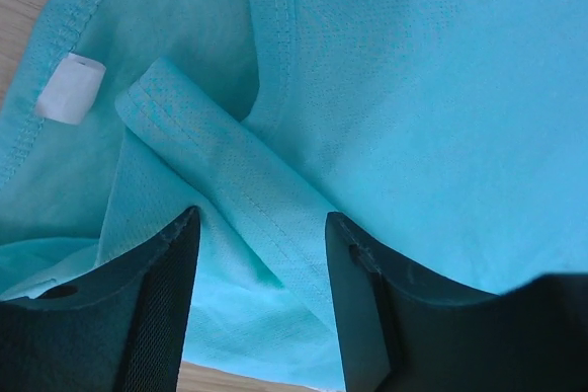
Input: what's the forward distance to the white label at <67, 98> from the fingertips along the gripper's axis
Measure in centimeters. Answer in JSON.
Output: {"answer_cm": 1.6}
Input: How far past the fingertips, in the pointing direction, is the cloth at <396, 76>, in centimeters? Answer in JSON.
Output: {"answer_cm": 4.3}
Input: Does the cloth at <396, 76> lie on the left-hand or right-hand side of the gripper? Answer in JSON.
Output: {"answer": "right"}
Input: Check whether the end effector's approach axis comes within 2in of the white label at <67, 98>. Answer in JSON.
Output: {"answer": false}
